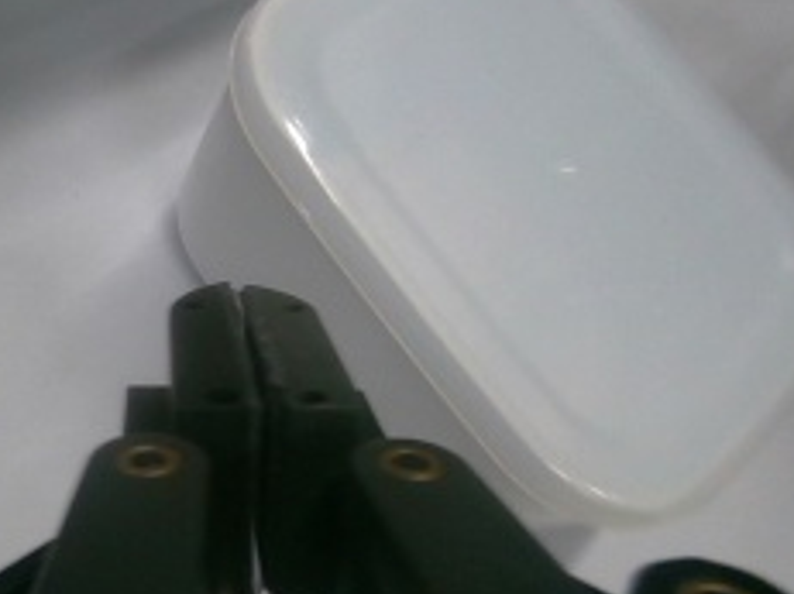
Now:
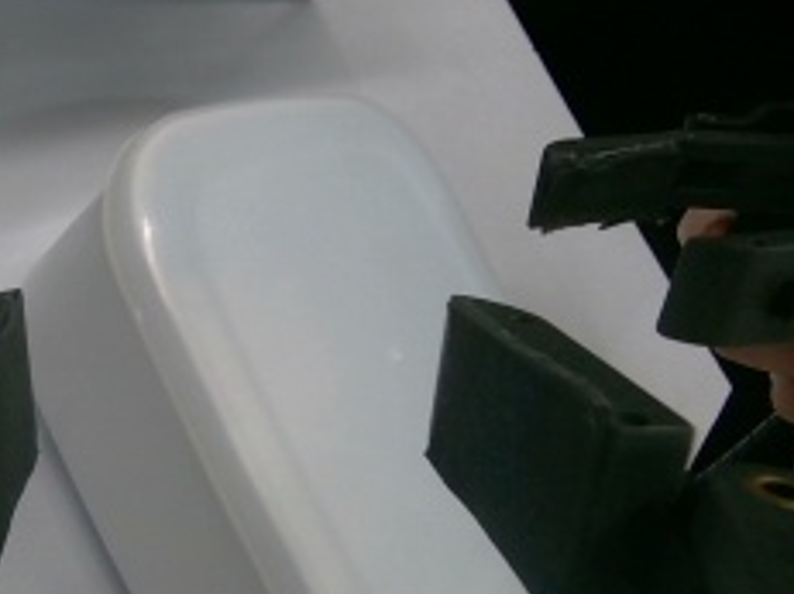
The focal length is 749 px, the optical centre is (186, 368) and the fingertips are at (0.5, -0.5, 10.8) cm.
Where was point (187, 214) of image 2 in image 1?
[315, 82]
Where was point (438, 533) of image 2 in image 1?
[654, 344]
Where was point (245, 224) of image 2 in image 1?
[378, 78]
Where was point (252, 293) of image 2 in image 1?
[399, 145]
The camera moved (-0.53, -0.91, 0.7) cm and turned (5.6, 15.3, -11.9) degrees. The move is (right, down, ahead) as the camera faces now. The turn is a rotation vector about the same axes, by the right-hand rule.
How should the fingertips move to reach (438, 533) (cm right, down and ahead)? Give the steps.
Same point in image 1: (654, 344)
Lens distortion: small
Corrected for the turn = (654, 344) rotated by (-5.6, -15.3, 11.9) degrees = (402, 483)
Shift in y = 483 - 533 = -50 px
Pixels from centre = 483 - 368 = 115 px
Depth = (focal length · move down - pixels from centre · move ahead) / shift = (749 · (-0.91) - 115 · 0.7) / (-50) = (-681.59 - 80.5) / (-50) = -762.09 / (-50) = 15.2 cm
Right of the camera = (x - centre x) · depth / focal length = (438 - 186) · 15.2 / 749 = 5.1 cm
Down from the camera = (y - centre y) · depth / focal length = (533 - 368) · 15.2 / 749 = 3.3 cm
From the fingertips = (right, down, depth) - fingertips = (5.1, 3.3, 15.2) - (0.5, -0.5, 10.8) = (4.6, 3.8, 4.4) cm
Between the fingers? no
